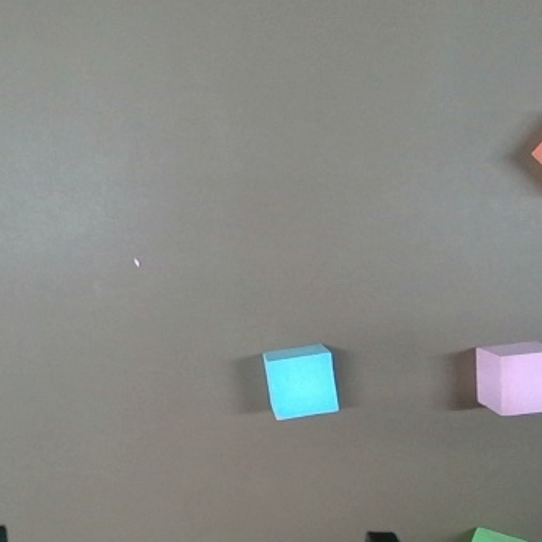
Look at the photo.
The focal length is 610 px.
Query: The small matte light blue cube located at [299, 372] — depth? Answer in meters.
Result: about 0.579 m
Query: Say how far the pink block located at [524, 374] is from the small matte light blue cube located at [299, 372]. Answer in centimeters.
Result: about 21.5 cm
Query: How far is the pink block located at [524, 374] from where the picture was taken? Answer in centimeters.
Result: about 57.6 cm
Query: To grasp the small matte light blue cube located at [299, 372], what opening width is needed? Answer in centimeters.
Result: about 6.3 cm
